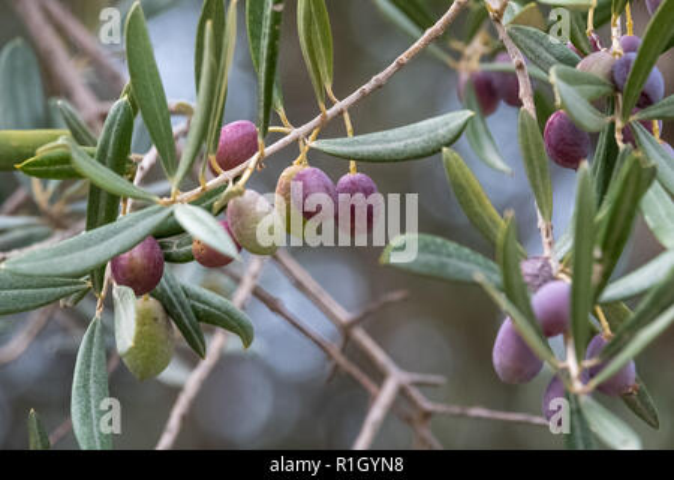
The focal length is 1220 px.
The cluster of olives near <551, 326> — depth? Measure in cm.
about 36.4 centimeters

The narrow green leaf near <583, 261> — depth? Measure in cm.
about 35.0 centimeters

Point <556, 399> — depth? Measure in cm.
about 38.8 centimeters

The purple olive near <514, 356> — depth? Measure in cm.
about 38.3 centimeters

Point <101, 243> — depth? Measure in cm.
about 39.2 centimeters

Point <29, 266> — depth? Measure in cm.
about 37.4 centimeters

